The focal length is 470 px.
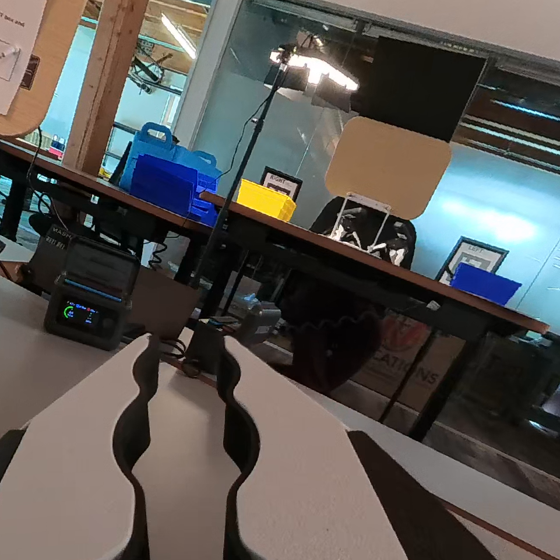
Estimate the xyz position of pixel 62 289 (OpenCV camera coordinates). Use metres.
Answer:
(-0.205, 0.009, 0.416)

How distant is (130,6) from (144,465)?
3102 millimetres

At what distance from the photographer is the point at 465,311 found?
167.4cm

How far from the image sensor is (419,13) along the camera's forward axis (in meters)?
3.858

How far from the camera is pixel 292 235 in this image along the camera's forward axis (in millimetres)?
1748

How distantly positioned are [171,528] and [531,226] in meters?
3.972

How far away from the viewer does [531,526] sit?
0.484 meters

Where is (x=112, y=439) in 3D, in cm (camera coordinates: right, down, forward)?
(-3.3, 3.1, 8.4)

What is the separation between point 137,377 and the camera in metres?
0.108

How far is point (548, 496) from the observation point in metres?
3.153

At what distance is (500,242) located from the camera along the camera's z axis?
12.491 feet

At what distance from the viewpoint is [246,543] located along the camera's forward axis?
6.5cm

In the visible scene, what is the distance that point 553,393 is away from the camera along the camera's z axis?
3.750 metres

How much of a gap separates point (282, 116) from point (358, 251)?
2678 millimetres

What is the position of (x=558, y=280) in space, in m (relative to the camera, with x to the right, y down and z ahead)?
(1.844, 0.081, 3.735)

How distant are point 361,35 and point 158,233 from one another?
277.9 centimetres
